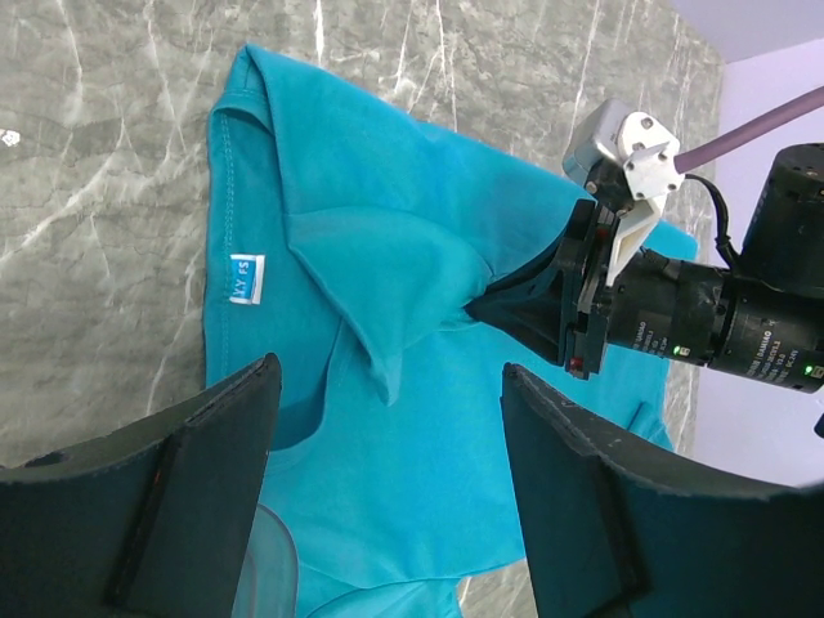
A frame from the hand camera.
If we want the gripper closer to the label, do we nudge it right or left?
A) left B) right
A) left
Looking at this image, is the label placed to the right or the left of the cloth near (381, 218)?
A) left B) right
A) left
